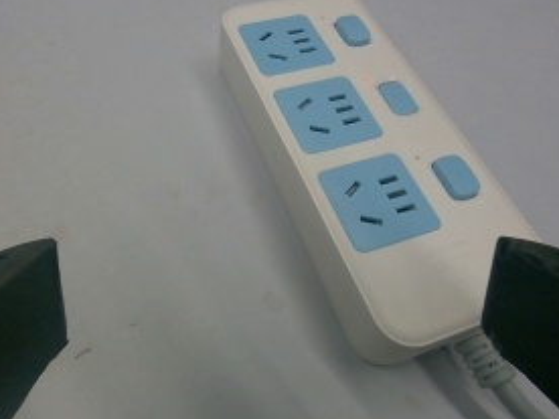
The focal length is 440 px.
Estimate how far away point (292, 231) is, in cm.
18.1
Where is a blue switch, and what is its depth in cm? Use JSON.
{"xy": [456, 177], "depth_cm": 15.9}
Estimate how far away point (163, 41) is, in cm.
23.1
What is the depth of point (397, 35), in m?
0.245
